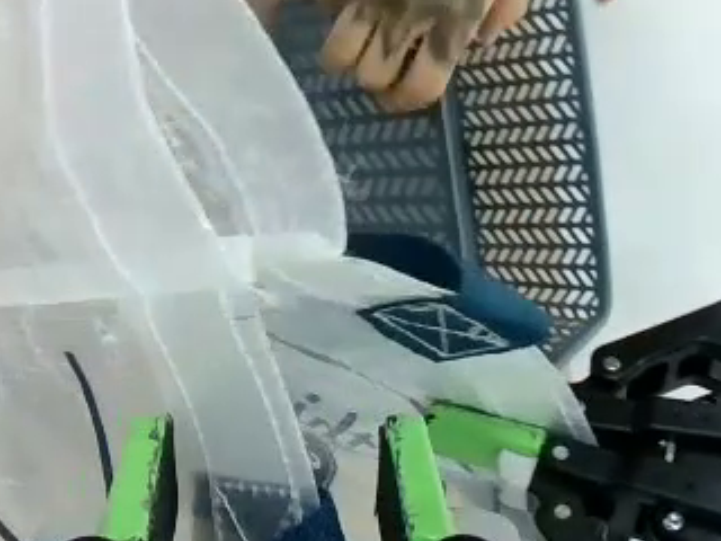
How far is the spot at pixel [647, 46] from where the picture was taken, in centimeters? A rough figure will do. 122 centimeters
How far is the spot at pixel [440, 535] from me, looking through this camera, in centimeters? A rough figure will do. 11 centimeters
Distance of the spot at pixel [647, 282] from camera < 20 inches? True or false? false
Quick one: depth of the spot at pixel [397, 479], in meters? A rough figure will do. 0.13 meters
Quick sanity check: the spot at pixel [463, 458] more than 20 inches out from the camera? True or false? false
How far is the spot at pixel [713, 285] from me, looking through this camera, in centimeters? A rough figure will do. 122 centimeters
